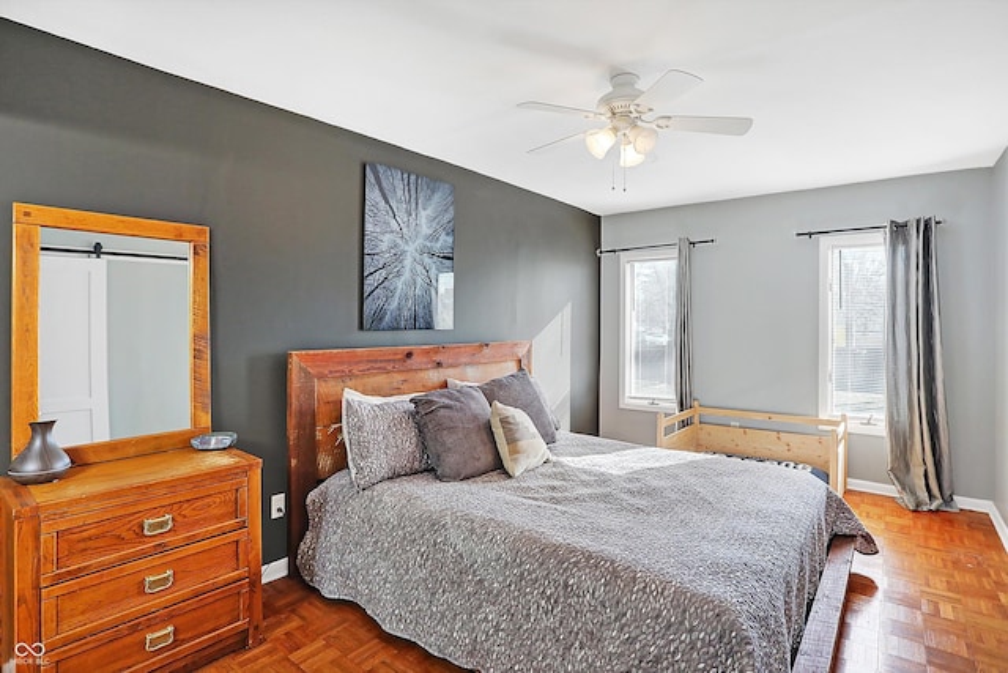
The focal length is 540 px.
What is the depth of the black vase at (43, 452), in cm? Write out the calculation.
Edges: (9, 467), (72, 466)
Real size ≈ 21.9 cm
Size in pixels = √((72 − 9)² + (467 − 466)²) = 63 px
Distance from the camera = focal length × real size / size in pixels = 540 × 21.9 / 63 = 187.7 cm
